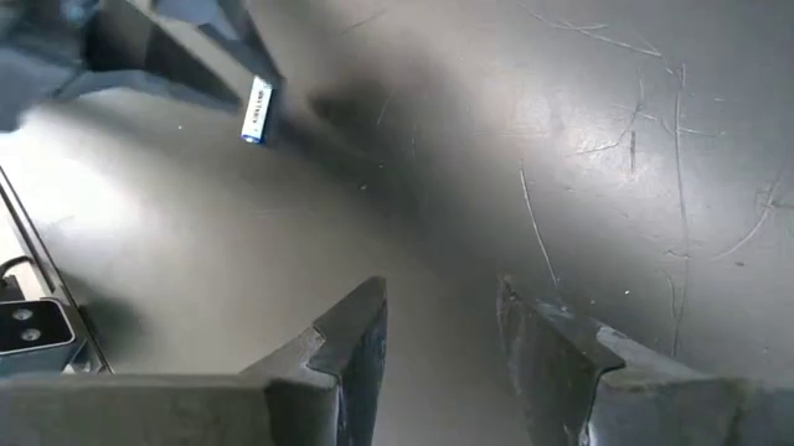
- TCP to the silvery-white battery near (261,98), side/vertical/depth components? (Unit: mm) Answer in JSON. Use signs: + is right and up and forward.
- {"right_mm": -90, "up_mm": 43, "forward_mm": 148}
